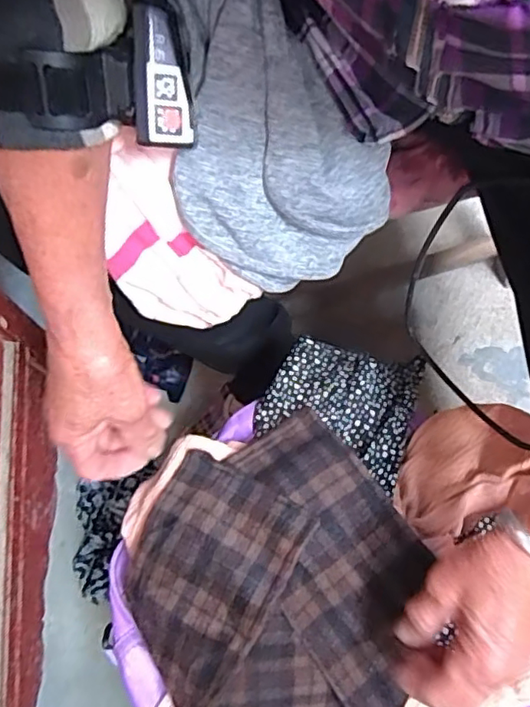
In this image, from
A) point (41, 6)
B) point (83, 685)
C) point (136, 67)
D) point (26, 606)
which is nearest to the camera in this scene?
point (41, 6)

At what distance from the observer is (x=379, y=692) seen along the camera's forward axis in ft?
1.34

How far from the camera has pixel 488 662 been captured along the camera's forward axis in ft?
1.01

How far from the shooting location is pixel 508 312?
840 millimetres

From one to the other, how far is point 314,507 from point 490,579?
6.07 inches

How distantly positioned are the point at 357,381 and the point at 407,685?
0.24m

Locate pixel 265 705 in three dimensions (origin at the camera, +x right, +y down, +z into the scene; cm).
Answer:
(0.2, 25.2, 41.9)

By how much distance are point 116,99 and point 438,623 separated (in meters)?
0.34

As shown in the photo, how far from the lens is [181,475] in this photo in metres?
0.48

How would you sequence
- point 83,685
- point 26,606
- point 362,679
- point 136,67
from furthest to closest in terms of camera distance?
point 83,685
point 26,606
point 362,679
point 136,67

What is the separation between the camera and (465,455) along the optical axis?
18.95 inches

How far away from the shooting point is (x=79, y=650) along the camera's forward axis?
752 mm

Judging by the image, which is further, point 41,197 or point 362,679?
point 362,679

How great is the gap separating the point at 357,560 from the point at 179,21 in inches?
14.11

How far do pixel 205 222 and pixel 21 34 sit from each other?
0.435ft

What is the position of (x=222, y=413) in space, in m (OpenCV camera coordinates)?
(-0.049, 0.077, 0.753)

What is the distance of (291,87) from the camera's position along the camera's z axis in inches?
14.06

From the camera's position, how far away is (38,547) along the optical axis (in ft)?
2.04

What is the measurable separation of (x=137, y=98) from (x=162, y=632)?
352 mm

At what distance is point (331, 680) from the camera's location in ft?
1.36

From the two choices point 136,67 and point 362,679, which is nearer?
point 136,67

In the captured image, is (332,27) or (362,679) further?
(362,679)

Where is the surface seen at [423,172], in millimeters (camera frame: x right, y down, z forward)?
(120, -134, 445)
